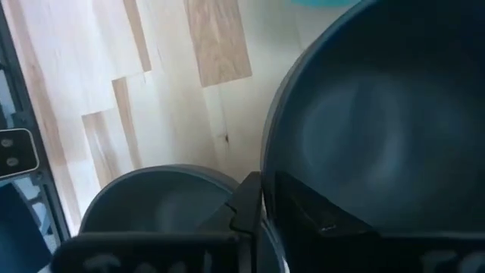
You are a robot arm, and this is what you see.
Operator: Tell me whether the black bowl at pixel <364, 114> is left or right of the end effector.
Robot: Right
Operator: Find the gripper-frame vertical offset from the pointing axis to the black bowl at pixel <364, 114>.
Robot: Up 0.022 meters
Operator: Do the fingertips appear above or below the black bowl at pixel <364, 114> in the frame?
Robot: Below
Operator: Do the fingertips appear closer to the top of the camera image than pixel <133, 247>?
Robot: Yes
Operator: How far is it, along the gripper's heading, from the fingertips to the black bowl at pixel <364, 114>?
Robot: Approx. 0.031 meters
